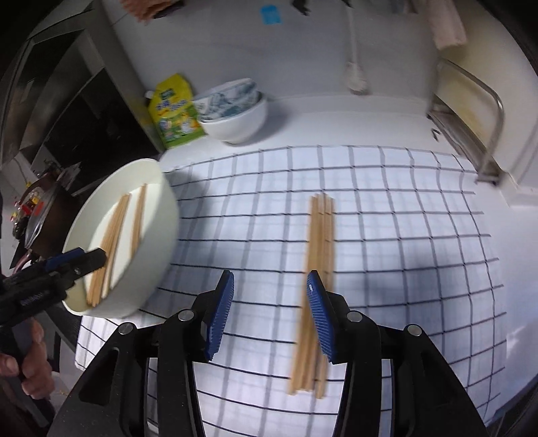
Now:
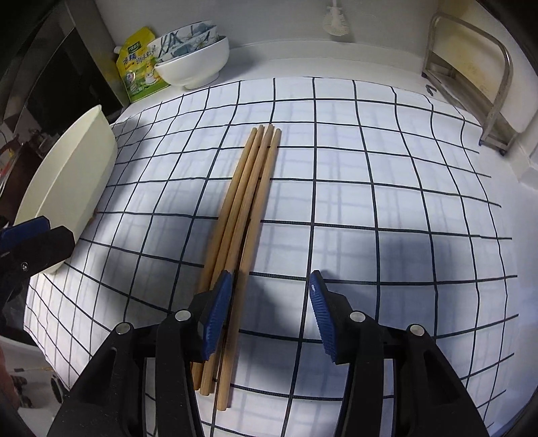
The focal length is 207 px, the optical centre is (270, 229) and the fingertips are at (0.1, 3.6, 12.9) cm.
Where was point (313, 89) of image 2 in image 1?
[350, 158]
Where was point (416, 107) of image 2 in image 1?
[427, 167]
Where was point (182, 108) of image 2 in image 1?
[237, 168]
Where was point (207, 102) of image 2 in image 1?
[262, 166]
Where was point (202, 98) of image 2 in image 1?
[255, 160]
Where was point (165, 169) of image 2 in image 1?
[241, 230]
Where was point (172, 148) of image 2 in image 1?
[242, 210]
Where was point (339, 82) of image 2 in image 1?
[369, 151]
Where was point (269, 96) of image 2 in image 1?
[316, 164]
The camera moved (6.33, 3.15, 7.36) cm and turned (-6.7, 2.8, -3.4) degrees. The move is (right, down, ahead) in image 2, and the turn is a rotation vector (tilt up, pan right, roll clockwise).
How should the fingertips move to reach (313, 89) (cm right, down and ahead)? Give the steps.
In image 1: (350, 158)
Lens distortion: too large to triangulate
Depth ≈ 19.3 cm
Right of the camera ≈ 5.0 cm
Down from the camera ≈ -15.9 cm
Offset = (right, down, depth) - fingertips = (5.0, -15.9, 19.3) - (0.1, 3.6, 12.9) = (4.9, -19.5, 6.4) cm
Between the fingers? no
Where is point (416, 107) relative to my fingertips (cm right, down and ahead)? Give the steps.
In image 1: (427, 167)
Lens distortion: too large to triangulate
Depth ≈ 15.8 cm
Right of the camera ≈ 16.5 cm
Down from the camera ≈ -13.7 cm
Offset = (right, down, depth) - fingertips = (16.5, -13.7, 15.8) - (0.1, 3.6, 12.9) = (16.4, -17.3, 2.9) cm
Between the fingers? no
